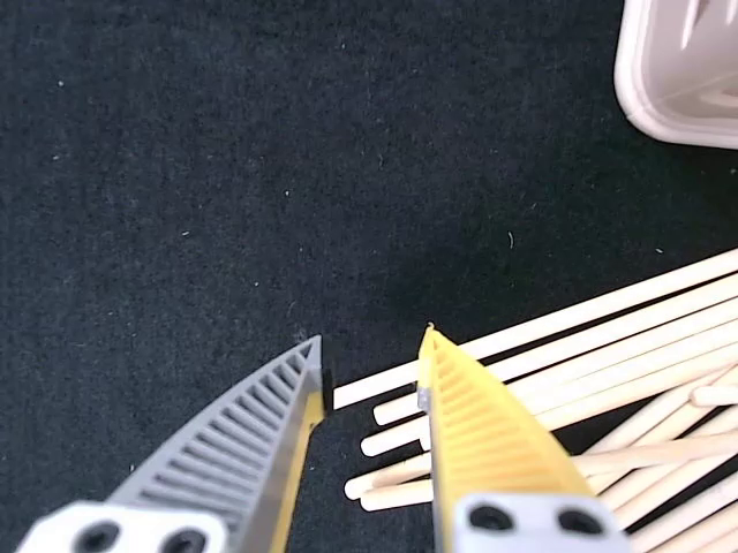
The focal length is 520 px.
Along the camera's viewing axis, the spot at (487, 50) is 14.4 centimetres out.
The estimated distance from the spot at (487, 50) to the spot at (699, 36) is 5.2 centimetres.
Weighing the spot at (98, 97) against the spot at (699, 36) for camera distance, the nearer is the spot at (699, 36).
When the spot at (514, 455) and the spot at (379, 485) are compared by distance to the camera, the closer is the spot at (514, 455).
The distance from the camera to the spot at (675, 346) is 14.8 centimetres.
